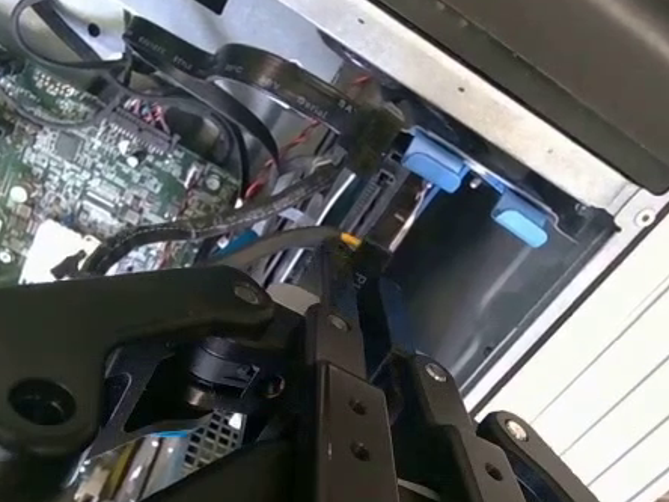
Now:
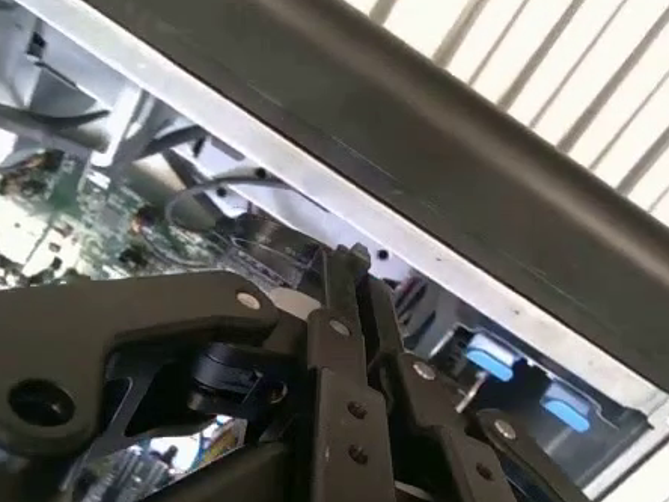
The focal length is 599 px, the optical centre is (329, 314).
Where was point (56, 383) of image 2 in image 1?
on the gripper
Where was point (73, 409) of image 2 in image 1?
on the gripper
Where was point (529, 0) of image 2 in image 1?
out of view
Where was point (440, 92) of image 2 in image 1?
out of view
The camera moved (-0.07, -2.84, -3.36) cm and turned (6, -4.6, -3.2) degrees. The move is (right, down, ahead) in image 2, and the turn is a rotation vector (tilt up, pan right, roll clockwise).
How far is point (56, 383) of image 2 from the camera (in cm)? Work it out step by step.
Same point in image 1: it moves with the camera, so can't triangulate
Depth by eye: about 7.2 cm
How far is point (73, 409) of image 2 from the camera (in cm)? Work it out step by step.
Same point in image 1: it moves with the camera, so can't triangulate
Depth by eye: about 7.1 cm
